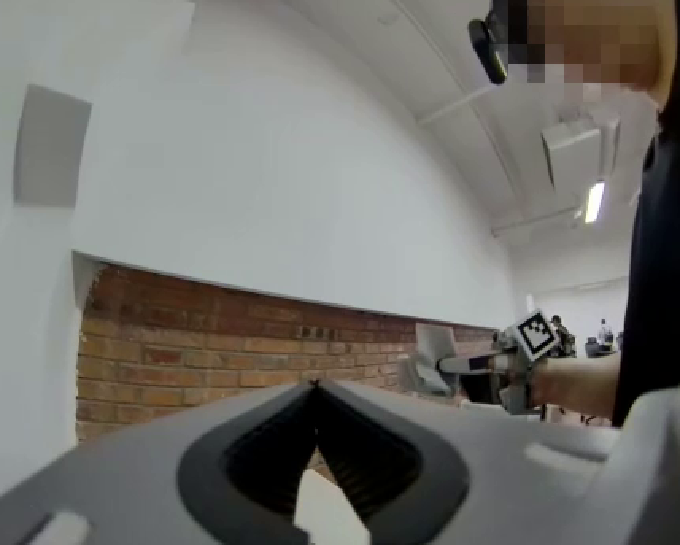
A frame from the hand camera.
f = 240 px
Out of point <502, 235> and point <490, 150>, which one is the farther away?
1: point <490, 150> 2: point <502, 235>
2
How far does the camera sit from point <162, 336>?
1: 115.0 cm 2: 54.9 cm
2
Please identify which of point <378, 275> and point <177, 283> is nearest the camera.
1: point <177, 283> 2: point <378, 275>
1
I need the actual distance from point <177, 283> to point <210, 197>, not the on-screen one.
1: 27.1 cm 2: 12.9 cm
1
